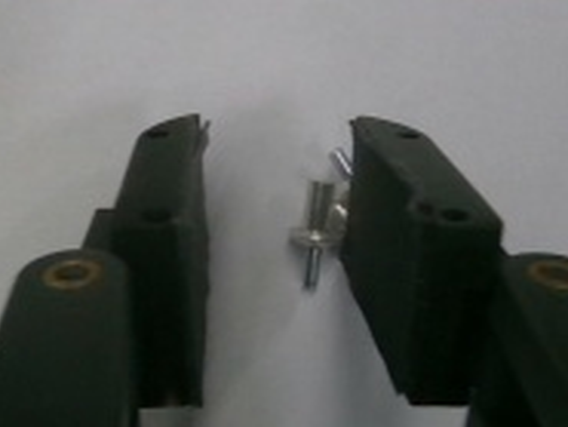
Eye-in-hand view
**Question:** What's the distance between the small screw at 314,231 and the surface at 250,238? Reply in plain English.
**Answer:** My estimate is 1.2 centimetres.

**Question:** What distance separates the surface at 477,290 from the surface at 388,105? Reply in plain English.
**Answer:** I get 5.5 centimetres.

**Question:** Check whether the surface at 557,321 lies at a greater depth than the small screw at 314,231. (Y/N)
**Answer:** N

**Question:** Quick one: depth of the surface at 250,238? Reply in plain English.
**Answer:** That's 11.9 centimetres.

